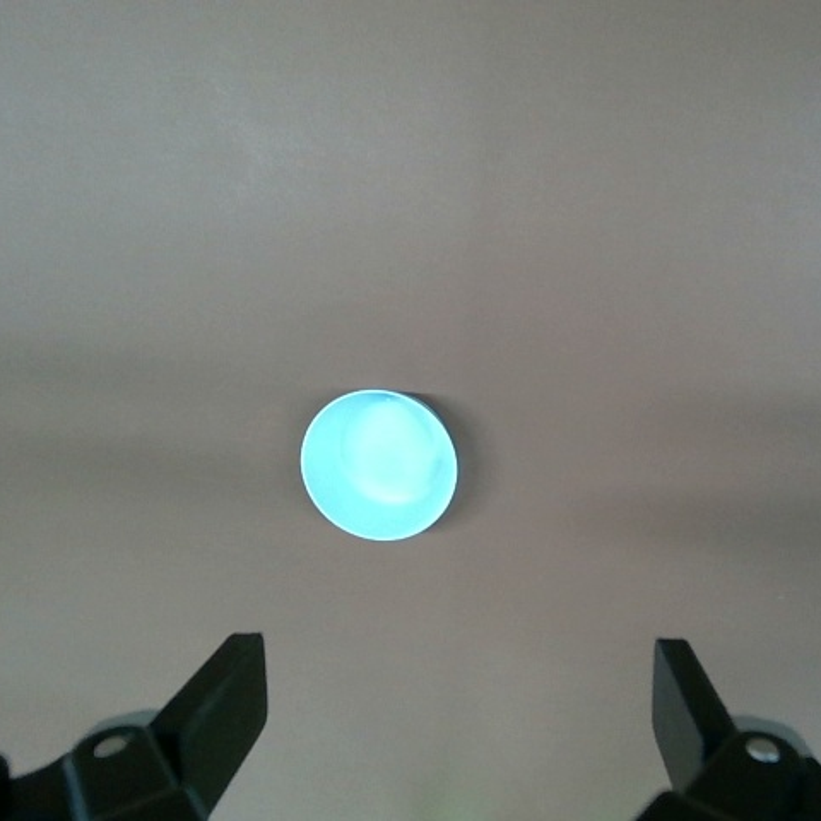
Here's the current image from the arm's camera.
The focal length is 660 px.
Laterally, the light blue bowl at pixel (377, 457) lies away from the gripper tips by 3.6in left.
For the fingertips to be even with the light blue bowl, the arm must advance 14.8in.
